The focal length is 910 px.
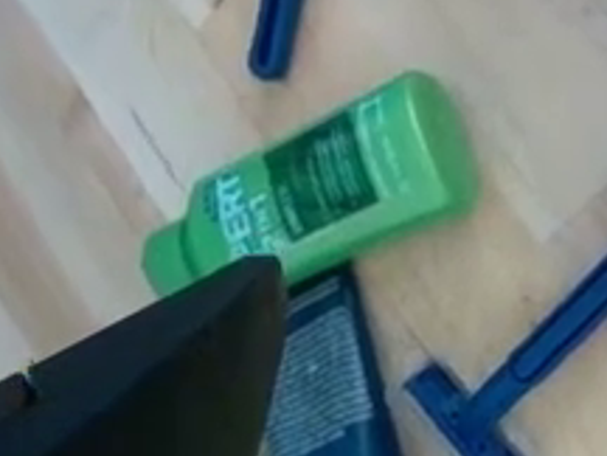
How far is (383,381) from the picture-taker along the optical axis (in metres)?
0.255

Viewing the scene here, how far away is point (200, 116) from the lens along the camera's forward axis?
11.49 inches

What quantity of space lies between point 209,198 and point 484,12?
0.292ft

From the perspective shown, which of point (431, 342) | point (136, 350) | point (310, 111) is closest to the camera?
point (136, 350)

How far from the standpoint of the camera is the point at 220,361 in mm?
93

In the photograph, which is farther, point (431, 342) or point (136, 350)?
point (431, 342)

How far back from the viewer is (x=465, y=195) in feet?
0.736

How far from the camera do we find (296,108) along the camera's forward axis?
0.271 m

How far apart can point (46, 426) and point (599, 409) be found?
0.576 feet

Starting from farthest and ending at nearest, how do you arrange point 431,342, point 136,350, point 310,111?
point 310,111 > point 431,342 > point 136,350

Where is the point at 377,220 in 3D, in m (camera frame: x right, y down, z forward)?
(0.019, -0.002, 0.228)

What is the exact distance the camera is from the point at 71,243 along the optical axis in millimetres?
326

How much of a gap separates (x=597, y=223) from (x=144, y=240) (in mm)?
149

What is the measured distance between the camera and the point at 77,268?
0.325 meters

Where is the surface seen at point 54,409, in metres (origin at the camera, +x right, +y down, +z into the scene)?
(-0.018, 0.013, 0.076)

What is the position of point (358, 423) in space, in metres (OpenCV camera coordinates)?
(0.015, 0.050, 0.243)

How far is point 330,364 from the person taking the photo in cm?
25.2

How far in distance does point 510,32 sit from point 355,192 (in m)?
0.058

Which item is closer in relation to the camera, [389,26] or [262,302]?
[262,302]

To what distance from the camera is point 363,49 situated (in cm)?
25.6

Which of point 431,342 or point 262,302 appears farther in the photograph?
point 431,342
